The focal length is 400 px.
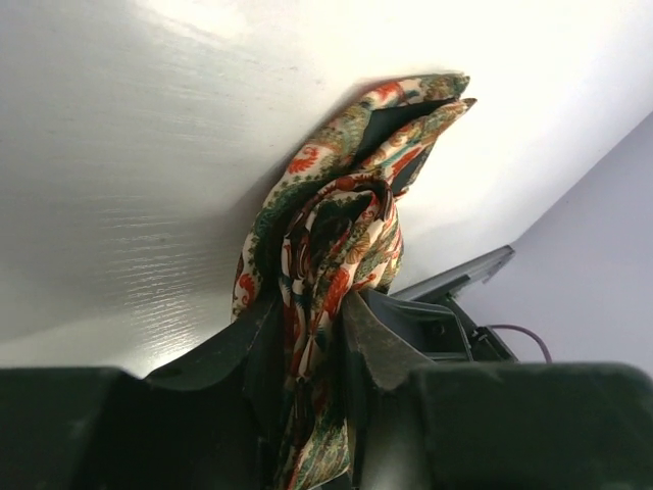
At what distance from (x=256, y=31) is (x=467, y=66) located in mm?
99

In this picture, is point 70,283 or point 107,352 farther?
point 107,352

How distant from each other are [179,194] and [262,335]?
0.045 meters

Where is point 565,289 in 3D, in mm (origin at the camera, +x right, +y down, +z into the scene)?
(419, 69, 701)

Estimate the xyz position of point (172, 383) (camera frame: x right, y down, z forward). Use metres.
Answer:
(-0.025, 0.021, 0.063)

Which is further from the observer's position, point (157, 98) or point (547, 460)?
point (157, 98)

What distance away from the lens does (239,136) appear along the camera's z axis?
10.6 centimetres

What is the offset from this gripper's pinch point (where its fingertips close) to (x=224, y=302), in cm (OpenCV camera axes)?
(-4.0, 0.7, 2.6)

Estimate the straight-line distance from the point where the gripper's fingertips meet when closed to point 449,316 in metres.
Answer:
0.096

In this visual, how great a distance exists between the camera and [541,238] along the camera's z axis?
710 millimetres

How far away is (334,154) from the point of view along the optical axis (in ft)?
0.416

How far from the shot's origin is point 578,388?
33 mm

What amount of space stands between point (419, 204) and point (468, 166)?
39 millimetres

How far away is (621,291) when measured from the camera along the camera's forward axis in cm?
64.7

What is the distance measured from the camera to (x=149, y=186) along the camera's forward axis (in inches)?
3.92

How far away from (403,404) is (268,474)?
3.13 inches

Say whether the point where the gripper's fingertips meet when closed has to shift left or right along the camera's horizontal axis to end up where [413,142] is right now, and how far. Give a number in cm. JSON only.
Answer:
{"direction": "right", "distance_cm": 3.6}

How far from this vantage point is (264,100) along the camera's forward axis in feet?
0.335

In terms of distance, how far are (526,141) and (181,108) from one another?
0.265 m

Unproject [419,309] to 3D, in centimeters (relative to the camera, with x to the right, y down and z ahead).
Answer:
(4.6, 3.0, 20.1)

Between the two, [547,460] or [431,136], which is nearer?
[547,460]

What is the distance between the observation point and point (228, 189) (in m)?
0.119

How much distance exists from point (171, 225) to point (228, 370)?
58mm

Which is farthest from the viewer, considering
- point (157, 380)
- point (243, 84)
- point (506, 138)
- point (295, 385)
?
point (506, 138)

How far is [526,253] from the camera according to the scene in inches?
28.79

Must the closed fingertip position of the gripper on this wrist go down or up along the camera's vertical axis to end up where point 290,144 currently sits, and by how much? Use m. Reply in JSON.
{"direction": "up", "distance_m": 0.049}

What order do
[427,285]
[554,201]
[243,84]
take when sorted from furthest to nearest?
[554,201] → [427,285] → [243,84]
